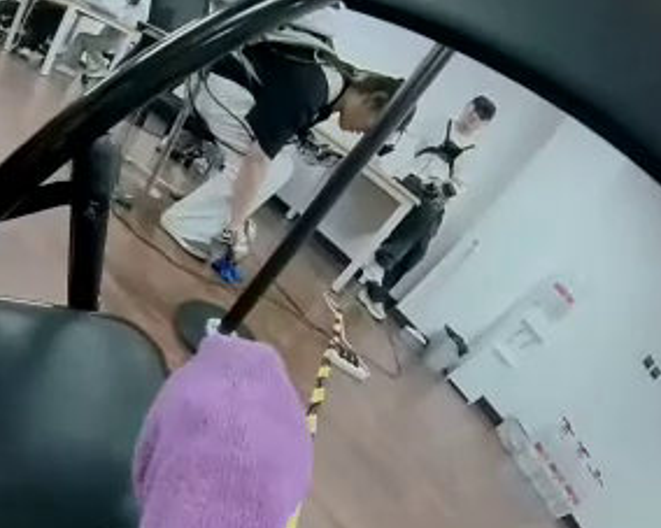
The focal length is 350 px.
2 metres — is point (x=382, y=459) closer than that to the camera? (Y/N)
Y
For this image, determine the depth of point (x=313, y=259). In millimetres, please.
2574 millimetres.
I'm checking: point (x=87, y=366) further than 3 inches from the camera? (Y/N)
Y
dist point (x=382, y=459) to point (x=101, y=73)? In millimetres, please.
4271 millimetres or so.
